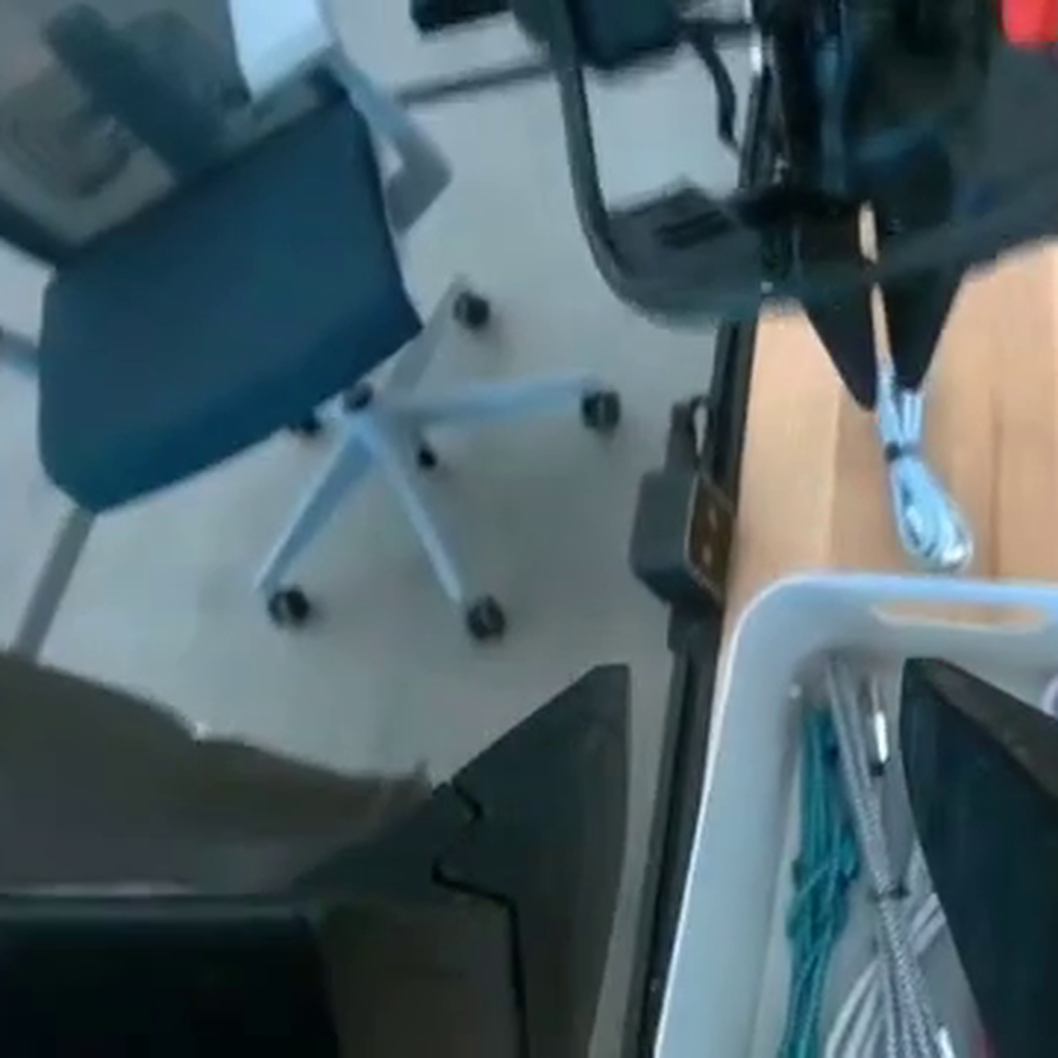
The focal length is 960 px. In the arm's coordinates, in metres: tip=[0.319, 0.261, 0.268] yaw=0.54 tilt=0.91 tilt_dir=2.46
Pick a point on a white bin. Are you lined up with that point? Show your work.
White bin: pixel (962, 612)
Where the gripper would land if lowered vertically: (1017, 922)
Gap right in the picture ≈ 0.002 m
Gap up in the picture ≈ 0.097 m
Picture right, in the arm's axes = (cos(yaw), sin(yaw)) = (cos(0.54), sin(0.54)) = (0.858, 0.514)
Picture up, in the arm's axes = (-sin(yaw), cos(yaw)) = (-0.514, 0.858)
Move = gap right · picture right + gap up · picture up = 0.002 · (0.858, 0.514) + 0.097 · (-0.514, 0.858) = (-0.048, 0.084) m
Goal = tip + move = (0.319, 0.261) + (-0.048, 0.084) = (0.271, 0.345) m
Distance to move = √((-0.048)² + 0.084²) = 0.097 m
Lined up (within 0.02 m)? 0.097 ≥ 0.02, so no
